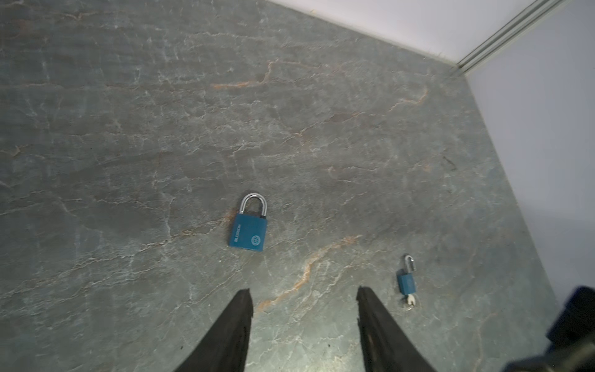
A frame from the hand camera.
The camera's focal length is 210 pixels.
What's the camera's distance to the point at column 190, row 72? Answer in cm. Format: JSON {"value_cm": 27.8}
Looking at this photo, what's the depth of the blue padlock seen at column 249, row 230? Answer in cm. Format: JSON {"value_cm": 23.5}
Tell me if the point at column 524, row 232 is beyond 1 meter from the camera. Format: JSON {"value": false}
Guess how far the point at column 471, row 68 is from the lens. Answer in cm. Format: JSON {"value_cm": 63.3}
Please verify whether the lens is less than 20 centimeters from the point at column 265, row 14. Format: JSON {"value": false}
